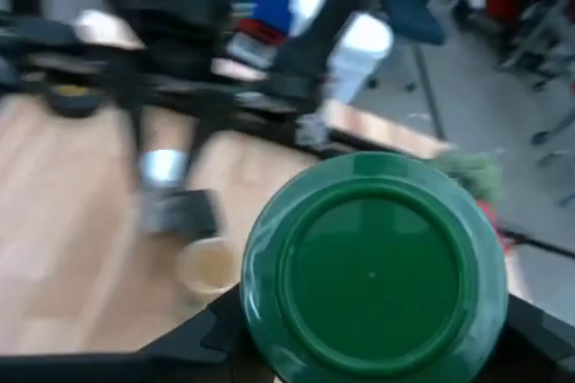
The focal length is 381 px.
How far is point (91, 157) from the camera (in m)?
0.493
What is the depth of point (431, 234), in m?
0.063
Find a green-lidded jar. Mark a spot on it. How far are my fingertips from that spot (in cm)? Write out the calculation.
Where the fingertips would meet: pixel (364, 277), depth ≈ 10.9 cm
Green-lidded jar: pixel (373, 279), depth ≈ 6.3 cm
Ahead = object depth - fingertip depth = 6.3 - 10.9 = -4.6 cm
Right of the fingertips ≈ -0.3 cm
Down from the fingertips ≈ -0.8 cm
Straight-line distance = sqrt(ahead^2 + right^2 + down^2) = sqrt((-4.6)^2 + (-0.3)^2 + (-0.8)^2) = 4.7 cm
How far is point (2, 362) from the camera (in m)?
0.035
